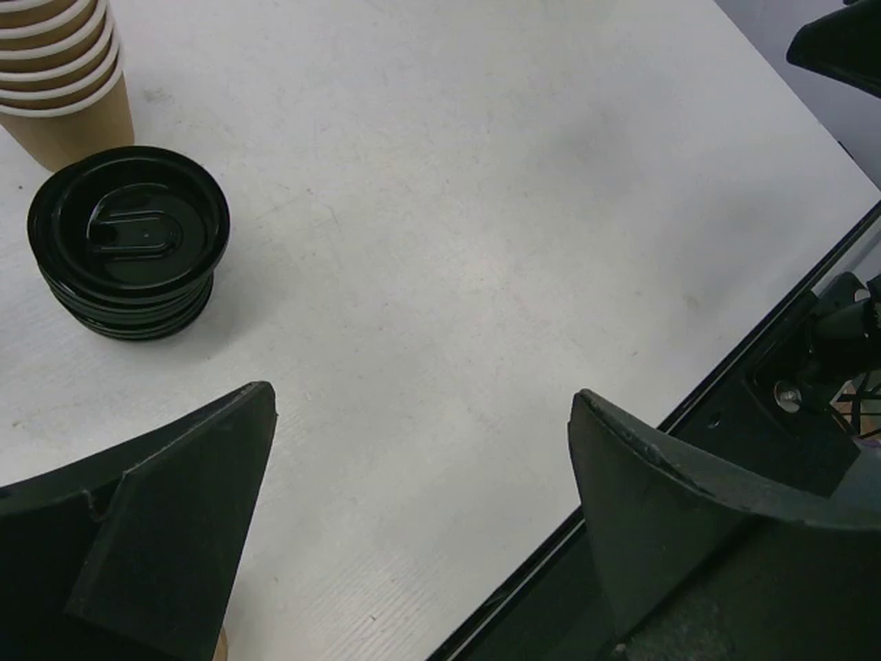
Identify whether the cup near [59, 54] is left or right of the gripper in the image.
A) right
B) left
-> B
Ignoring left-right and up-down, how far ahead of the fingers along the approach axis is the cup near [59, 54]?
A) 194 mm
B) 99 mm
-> A
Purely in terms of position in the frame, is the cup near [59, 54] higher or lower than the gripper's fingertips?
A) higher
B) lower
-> A
